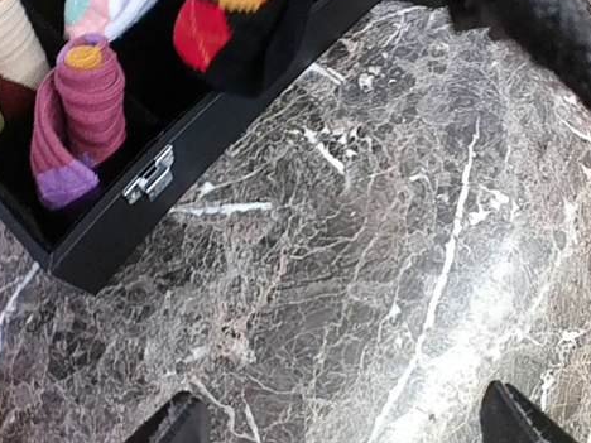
(1) Does reaching the sock at 3,37 mean moving the hand left or right? Tell me briefly.
Solution: I'm going with left.
(2) How much should the hand move in the plane normal to the approach direction to point right at the black compartmented case at 183,124? Answer in a sentence.
Solution: Move 0.074 metres to the left and 0.035 metres up to align with the black compartmented case at 183,124.
(3) How far vertically does the sock at 3,37 sit from the gripper's forward line, in the gripper's own frame? Tell me briefly.
Solution: I'd say 0.088 metres up.
(4) Would a 0.22 metres advance of the TCP along its approach vector fall short of the black compartmented case at 183,124?
Solution: No
